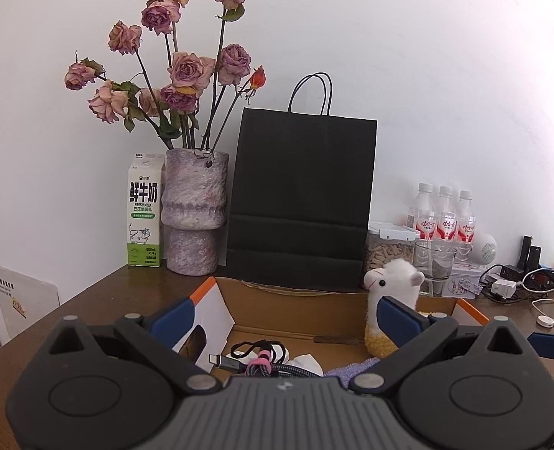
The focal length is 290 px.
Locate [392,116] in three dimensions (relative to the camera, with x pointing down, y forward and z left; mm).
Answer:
(-251, 588, -265)

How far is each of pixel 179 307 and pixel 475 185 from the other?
74.9cm

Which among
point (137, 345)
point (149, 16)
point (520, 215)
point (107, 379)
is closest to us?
point (107, 379)

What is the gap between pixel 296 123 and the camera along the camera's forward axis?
1.650 ft

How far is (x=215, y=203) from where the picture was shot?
52.9 centimetres

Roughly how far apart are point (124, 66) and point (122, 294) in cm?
56.9

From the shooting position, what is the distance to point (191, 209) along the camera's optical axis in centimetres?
50.7

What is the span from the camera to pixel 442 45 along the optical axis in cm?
55.1

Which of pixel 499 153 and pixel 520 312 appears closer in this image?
pixel 520 312

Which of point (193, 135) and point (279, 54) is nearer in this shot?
point (193, 135)

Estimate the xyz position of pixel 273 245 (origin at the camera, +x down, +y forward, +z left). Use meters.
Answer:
(0.036, 0.519, 0.006)

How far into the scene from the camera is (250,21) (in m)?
0.562

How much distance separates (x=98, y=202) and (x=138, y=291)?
0.346 meters

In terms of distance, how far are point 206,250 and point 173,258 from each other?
0.072m

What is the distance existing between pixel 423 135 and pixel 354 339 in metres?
0.504

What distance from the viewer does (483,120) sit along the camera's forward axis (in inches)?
22.71

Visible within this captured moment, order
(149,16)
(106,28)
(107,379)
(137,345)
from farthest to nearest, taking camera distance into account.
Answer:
1. (106,28)
2. (149,16)
3. (137,345)
4. (107,379)

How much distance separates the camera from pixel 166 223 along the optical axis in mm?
518

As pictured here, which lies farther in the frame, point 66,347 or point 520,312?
point 520,312

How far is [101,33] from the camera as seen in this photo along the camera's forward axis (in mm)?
563

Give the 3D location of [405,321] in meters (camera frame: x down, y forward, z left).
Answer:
(0.040, 0.107, -0.054)

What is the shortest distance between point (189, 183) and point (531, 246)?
0.908 metres

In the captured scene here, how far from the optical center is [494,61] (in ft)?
1.791
